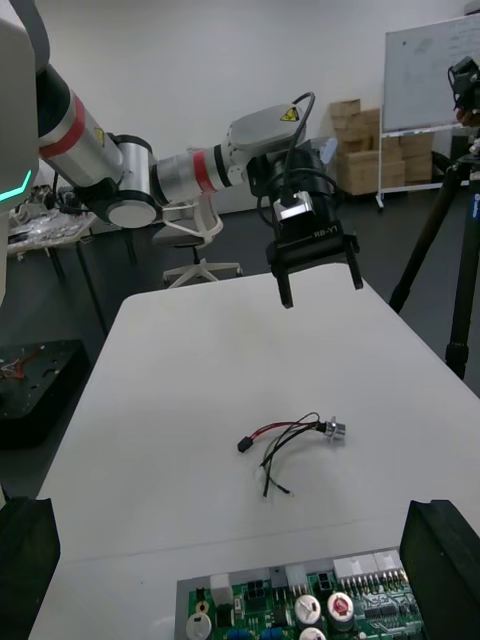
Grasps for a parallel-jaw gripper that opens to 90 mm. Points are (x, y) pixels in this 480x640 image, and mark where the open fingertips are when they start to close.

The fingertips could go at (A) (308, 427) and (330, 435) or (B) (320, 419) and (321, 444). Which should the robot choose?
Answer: B

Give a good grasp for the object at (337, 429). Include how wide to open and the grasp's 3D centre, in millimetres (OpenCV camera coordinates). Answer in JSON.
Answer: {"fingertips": [[303, 421], [347, 438]], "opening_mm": 77, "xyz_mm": [143, 173, 622]}

